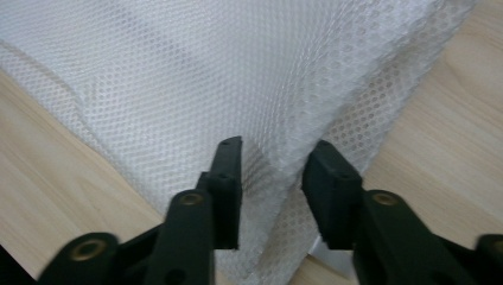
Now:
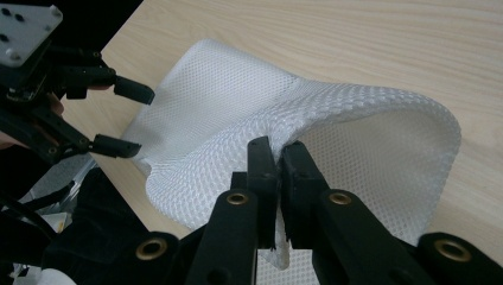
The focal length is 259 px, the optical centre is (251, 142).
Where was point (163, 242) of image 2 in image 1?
on the gripper
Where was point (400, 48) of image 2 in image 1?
out of view
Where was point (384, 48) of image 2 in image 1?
out of view
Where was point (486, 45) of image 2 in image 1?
out of view
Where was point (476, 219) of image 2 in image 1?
[375, 142]
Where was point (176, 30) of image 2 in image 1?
out of view
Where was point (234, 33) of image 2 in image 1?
out of view
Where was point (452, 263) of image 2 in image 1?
on the gripper
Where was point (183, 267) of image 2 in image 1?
on the gripper
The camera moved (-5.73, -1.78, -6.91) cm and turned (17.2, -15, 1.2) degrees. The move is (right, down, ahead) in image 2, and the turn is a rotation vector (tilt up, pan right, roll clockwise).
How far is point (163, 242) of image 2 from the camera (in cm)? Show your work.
Same point in image 1: it moves with the camera, so can't triangulate
Estimated depth ~ 5.9 cm
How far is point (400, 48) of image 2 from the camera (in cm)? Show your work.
Same point in image 1: out of view, so can't triangulate
Estimated depth ~ 25.7 cm
